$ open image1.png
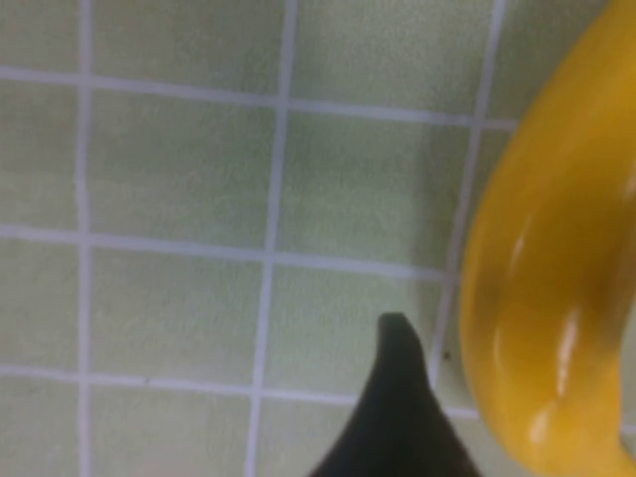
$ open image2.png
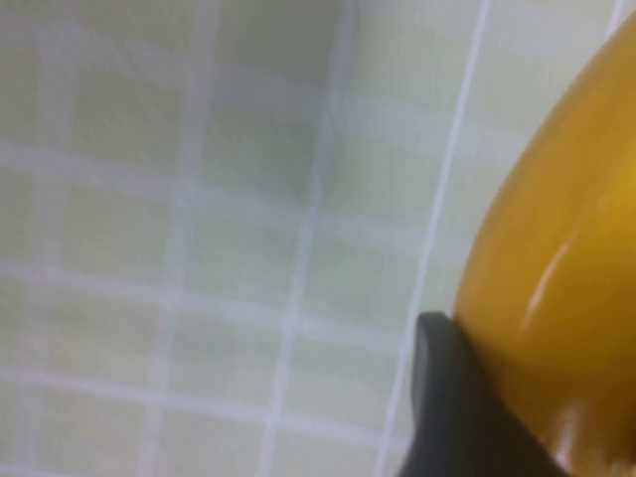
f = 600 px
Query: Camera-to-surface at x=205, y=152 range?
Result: Depth: 258 millimeters.
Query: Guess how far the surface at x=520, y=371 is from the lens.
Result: Around 96 millimeters.
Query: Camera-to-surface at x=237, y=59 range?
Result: Maybe 253 millimeters.
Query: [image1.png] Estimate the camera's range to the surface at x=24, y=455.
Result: Depth: 176 millimeters.
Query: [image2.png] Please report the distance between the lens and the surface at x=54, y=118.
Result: It's roughly 251 millimeters from the lens.
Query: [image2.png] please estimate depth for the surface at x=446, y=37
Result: Its depth is about 261 millimeters.
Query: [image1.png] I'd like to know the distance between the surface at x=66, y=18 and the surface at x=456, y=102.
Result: Somewhere around 99 millimeters.
